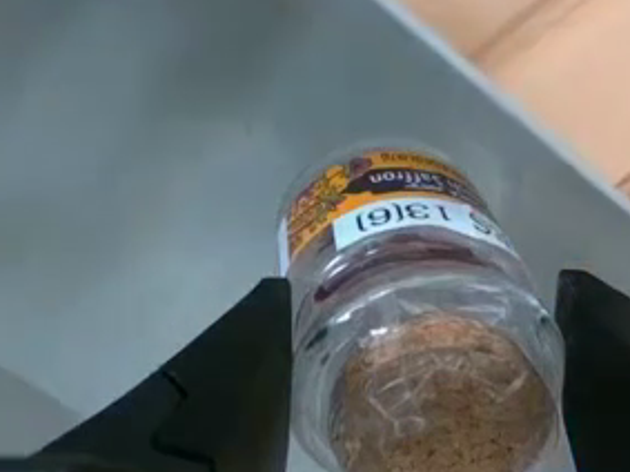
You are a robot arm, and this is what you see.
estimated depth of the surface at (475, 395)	89mm
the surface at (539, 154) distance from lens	188mm
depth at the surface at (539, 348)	89mm
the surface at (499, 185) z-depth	190mm
